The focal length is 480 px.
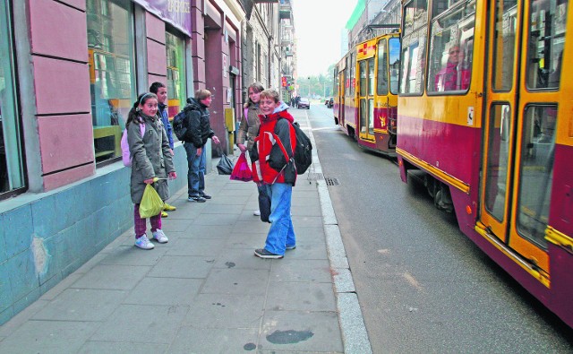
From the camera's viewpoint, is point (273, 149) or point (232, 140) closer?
point (273, 149)

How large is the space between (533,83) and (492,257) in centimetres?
161

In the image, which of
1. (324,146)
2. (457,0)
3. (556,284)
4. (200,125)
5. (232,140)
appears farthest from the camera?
(324,146)

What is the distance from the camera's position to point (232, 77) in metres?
14.9

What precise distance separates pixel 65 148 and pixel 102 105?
157cm

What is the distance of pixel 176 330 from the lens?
338 centimetres

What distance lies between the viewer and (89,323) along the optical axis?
11.4 feet

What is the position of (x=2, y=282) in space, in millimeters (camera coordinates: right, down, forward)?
(-2024, 752, 3422)

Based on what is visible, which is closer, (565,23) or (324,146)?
(565,23)

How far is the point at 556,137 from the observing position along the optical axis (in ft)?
10.3

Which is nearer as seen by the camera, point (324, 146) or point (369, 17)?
point (324, 146)

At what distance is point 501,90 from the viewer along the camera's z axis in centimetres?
410

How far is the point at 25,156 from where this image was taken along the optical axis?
399cm

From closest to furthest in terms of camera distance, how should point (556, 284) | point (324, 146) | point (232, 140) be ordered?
point (556, 284), point (232, 140), point (324, 146)

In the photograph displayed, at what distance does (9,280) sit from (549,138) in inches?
156

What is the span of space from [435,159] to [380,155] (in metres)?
8.10

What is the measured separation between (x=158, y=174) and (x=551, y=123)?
372 cm

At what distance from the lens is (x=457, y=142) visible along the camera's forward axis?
199 inches

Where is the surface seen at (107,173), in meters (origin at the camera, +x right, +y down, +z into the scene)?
(-1.93, -0.04, 5.19)

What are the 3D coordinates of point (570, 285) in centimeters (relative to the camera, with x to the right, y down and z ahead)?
(175, 67, 296)

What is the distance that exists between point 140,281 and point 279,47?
42.1 meters

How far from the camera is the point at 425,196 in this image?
26.8 feet

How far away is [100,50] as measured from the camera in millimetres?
5750
